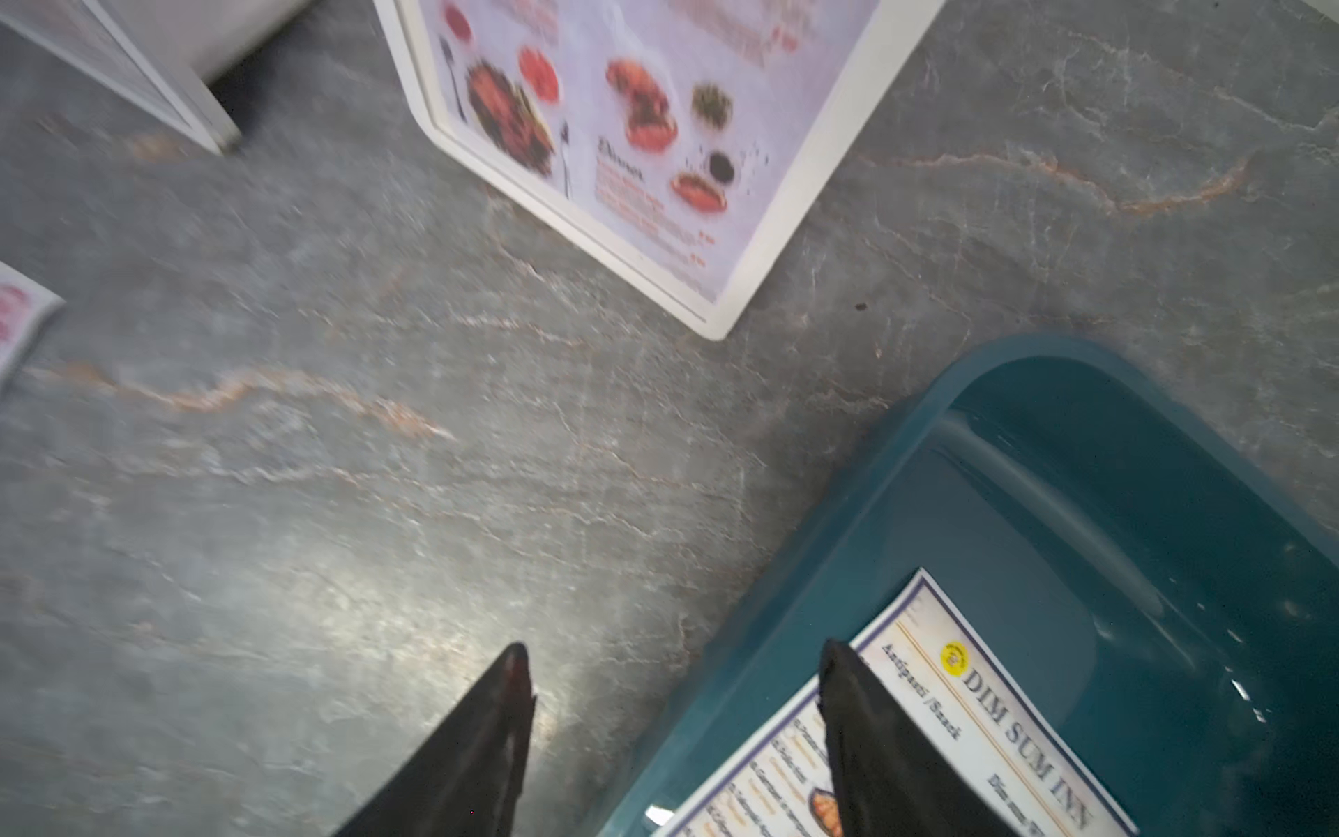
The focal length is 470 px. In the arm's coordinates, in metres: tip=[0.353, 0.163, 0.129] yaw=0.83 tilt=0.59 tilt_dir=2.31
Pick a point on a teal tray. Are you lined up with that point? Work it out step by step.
Teal tray: pixel (1123, 556)
Where the gripper would land: (660, 562)
Error right in the picture ~ 0.210 m
Error up in the picture ~ 0.002 m
Picture right, in the arm's axes = (cos(yaw), sin(yaw)) = (cos(0.83), sin(0.83)) = (0.675, 0.738)
Picture up, in the arm's axes = (-sin(yaw), cos(yaw)) = (-0.738, 0.675)
Move = error right * picture right + error up * picture up = 0.210 * (0.675, 0.738) + 0.002 * (-0.738, 0.675) = (0.140, 0.156) m
Target = tip + move = (0.353, 0.163) + (0.140, 0.156) = (0.493, 0.319) m
Distance to move = sqrt(0.140**2 + 0.156**2) = 0.210 m
Lined up (within 0.02 m)? 0.210 >= 0.02, so no
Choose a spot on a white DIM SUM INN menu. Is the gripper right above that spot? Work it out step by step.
White DIM SUM INN menu: pixel (769, 792)
Where the gripper would land: (660, 562)
Error right in the picture ~ 0.046 m
Error up in the picture ~ -0.088 m
Picture right, in the arm's axes = (cos(yaw), sin(yaw)) = (cos(0.83), sin(0.83)) = (0.675, 0.738)
Picture up, in the arm's axes = (-sin(yaw), cos(yaw)) = (-0.738, 0.675)
Move = error right * picture right + error up * picture up = 0.046 * (0.675, 0.738) + (-0.088) * (-0.738, 0.675) = (0.096, -0.025) m
Target = tip + move = (0.353, 0.163) + (0.096, -0.025) = (0.449, 0.138) m
Distance to move = sqrt(0.096**2 + (-0.025)**2) = 0.099 m
Lined up (within 0.02 m)? 0.099 >= 0.02, so no
